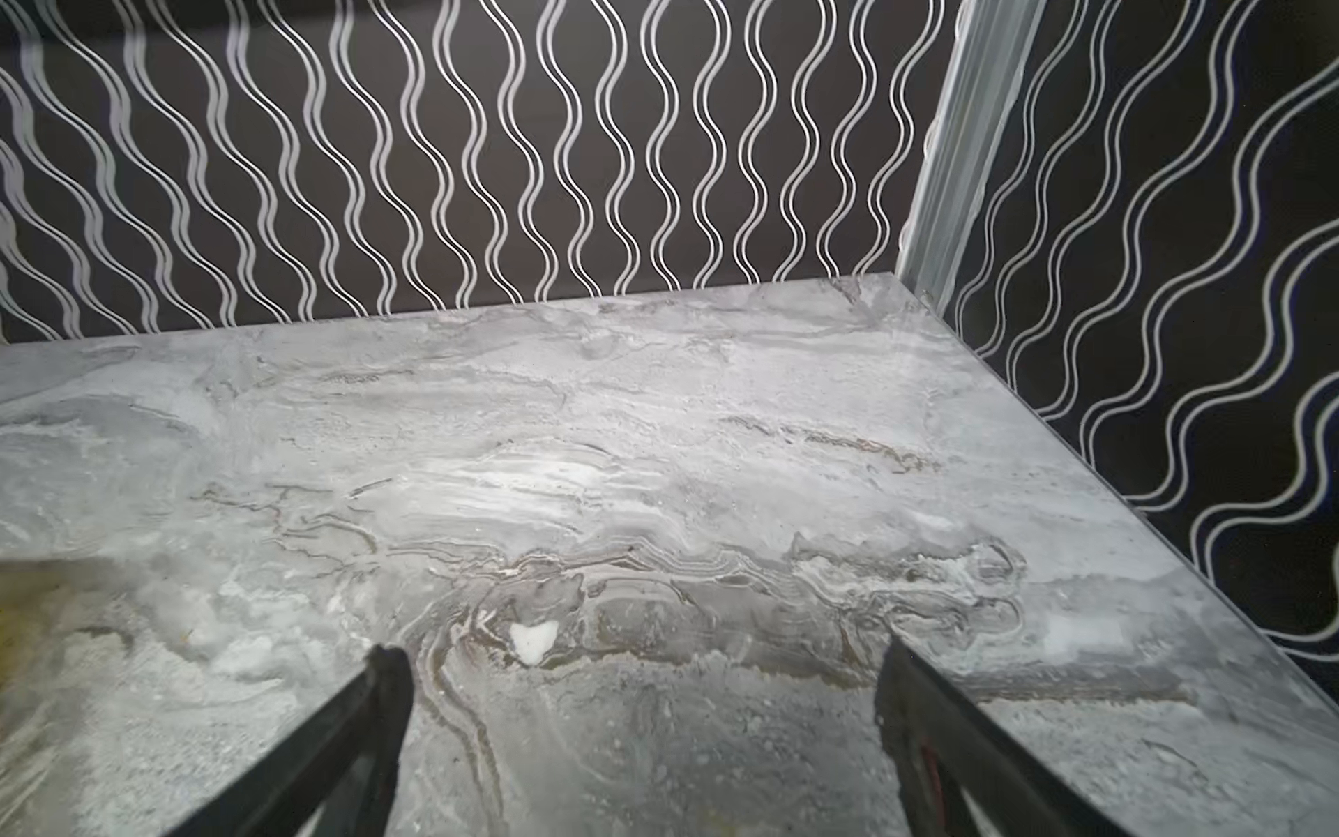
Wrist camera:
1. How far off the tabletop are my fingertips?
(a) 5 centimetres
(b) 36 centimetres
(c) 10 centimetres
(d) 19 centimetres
c
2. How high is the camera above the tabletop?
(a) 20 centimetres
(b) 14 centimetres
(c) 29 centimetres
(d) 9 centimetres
a
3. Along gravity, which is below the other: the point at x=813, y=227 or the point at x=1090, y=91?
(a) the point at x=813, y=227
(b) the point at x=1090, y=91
a
